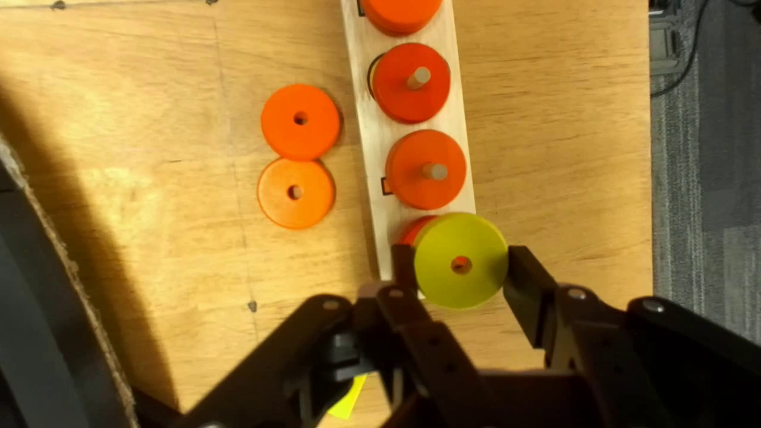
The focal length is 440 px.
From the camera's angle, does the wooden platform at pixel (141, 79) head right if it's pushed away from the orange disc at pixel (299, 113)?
no
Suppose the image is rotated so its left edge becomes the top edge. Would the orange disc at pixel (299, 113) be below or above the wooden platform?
below
